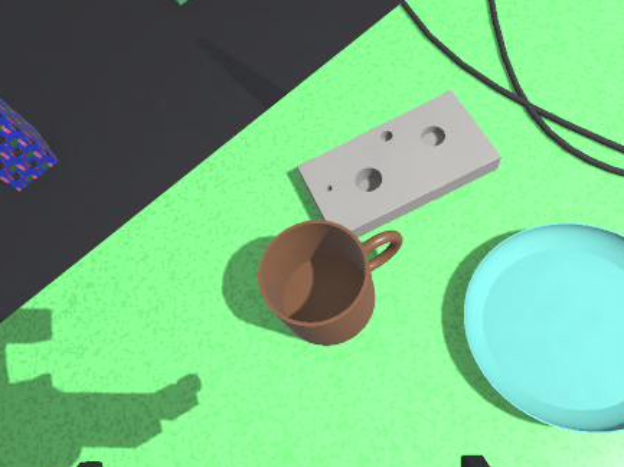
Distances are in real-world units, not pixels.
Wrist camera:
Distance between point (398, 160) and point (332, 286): 13.7 centimeters
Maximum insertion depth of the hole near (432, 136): 1.0 centimeters
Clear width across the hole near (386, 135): 1.2 centimeters
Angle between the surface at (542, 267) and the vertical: 90 degrees
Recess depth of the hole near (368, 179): 1.9 centimeters
